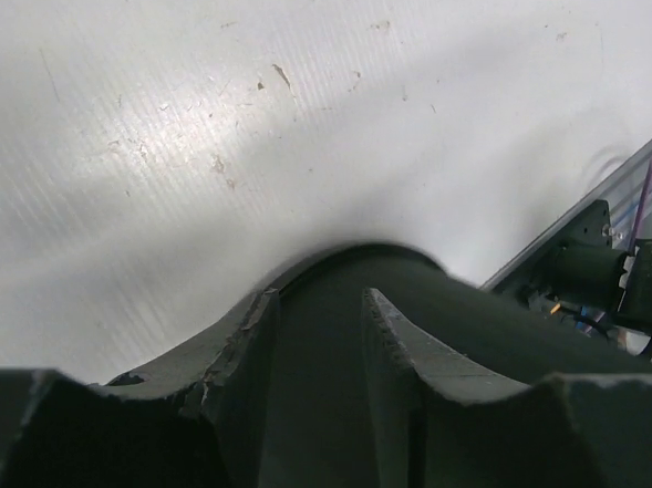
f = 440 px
- closer to viewer the point at x=250, y=427 vs the point at x=128, y=164: The point at x=250, y=427.
- the point at x=128, y=164 to the point at x=250, y=427 dist: 17.0 centimeters.
- 3D dist the point at x=68, y=357 to the point at x=262, y=87: 18.4 centimeters.
